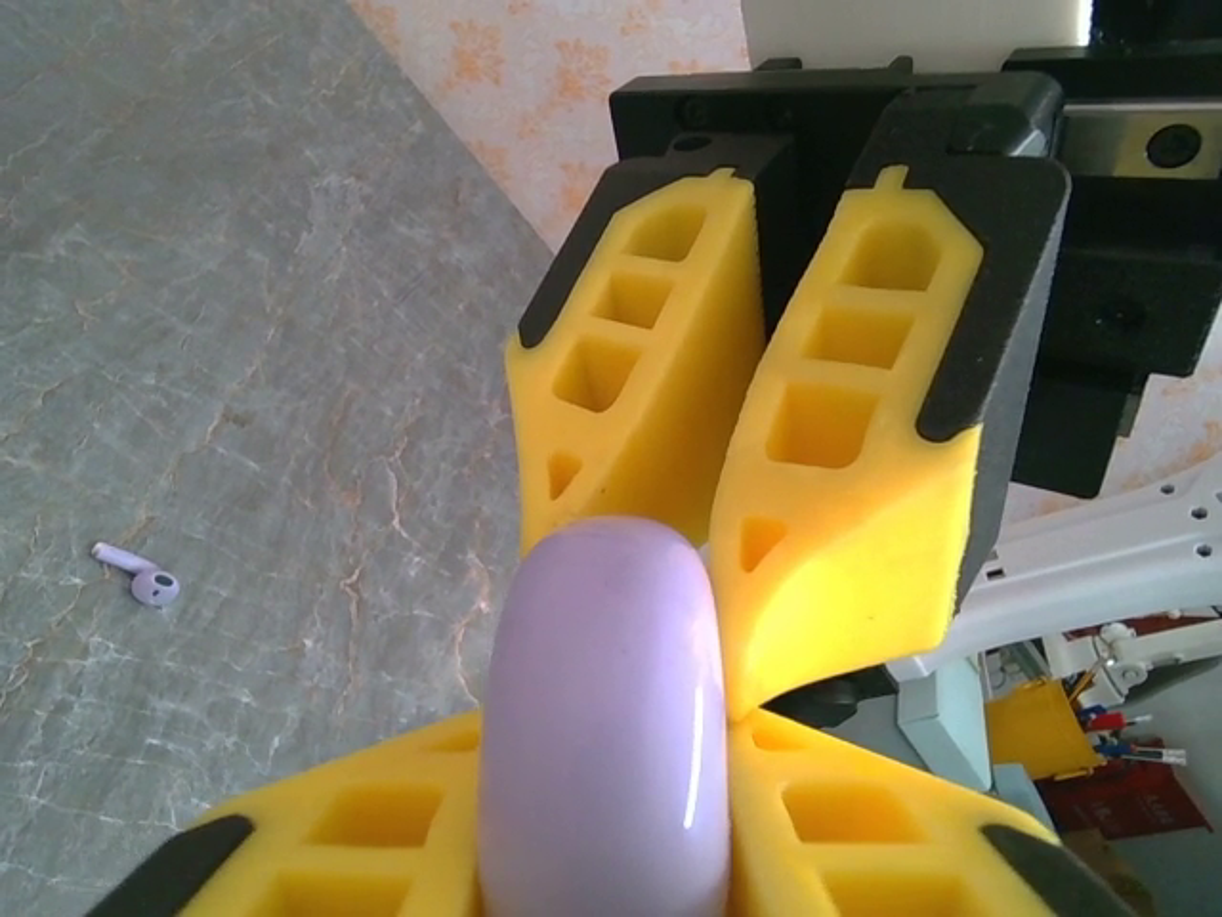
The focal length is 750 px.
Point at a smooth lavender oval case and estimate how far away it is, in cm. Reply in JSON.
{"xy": [604, 797], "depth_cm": 5.3}
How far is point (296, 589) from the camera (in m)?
0.332
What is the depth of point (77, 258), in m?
0.322
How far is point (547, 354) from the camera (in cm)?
10.3
